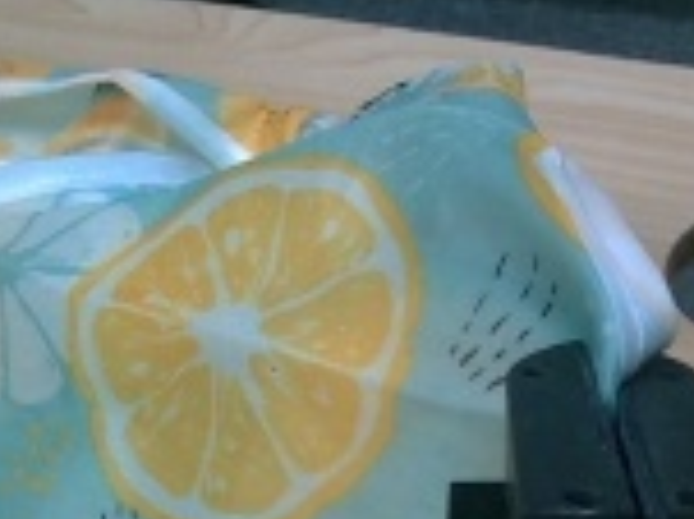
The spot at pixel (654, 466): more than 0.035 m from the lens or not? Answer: Yes.
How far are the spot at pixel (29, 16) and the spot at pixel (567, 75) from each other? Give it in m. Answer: Approximately 0.274 m.
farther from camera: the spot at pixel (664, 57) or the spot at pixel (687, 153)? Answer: The spot at pixel (664, 57).
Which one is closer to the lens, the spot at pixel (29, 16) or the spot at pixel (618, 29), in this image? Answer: The spot at pixel (29, 16).
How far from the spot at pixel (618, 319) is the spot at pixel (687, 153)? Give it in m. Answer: Approximately 0.240 m.
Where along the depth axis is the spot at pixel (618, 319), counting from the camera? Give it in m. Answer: Approximately 0.099 m.
